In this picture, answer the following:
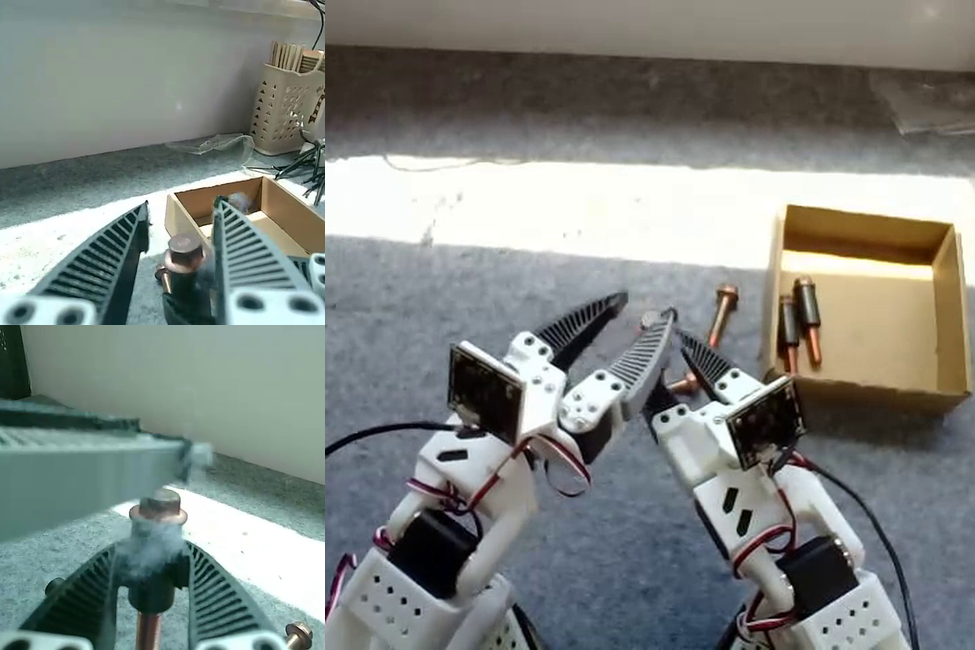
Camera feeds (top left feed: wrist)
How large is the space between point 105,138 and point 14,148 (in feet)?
0.46

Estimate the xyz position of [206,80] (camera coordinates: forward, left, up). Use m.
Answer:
(0.578, -0.084, 0.155)

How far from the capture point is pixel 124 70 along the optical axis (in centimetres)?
48.5

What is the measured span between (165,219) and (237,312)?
0.30 m

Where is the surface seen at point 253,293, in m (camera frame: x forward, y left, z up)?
(0.078, -0.023, -0.033)

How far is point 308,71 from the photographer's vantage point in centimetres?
58.2

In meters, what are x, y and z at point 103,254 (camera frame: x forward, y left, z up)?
(0.100, 0.019, -0.030)

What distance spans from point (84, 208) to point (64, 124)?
0.15m

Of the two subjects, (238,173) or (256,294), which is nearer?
(256,294)

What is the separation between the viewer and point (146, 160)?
525mm

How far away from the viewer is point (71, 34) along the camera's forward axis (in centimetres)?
42.4

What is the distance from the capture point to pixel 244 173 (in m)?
0.52

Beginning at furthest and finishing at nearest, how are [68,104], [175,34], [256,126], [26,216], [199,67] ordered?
[256,126]
[199,67]
[175,34]
[68,104]
[26,216]

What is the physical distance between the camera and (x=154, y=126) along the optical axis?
564mm

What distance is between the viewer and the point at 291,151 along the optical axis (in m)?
0.63

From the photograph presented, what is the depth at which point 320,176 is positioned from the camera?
0.54 metres

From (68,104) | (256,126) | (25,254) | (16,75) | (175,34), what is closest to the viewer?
(25,254)

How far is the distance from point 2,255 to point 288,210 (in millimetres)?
331

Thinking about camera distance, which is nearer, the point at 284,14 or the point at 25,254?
the point at 25,254

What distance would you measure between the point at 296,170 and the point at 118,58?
0.36 metres

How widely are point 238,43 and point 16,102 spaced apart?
0.40m

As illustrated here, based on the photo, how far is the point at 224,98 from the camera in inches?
24.44

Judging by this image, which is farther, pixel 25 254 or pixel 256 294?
pixel 25 254
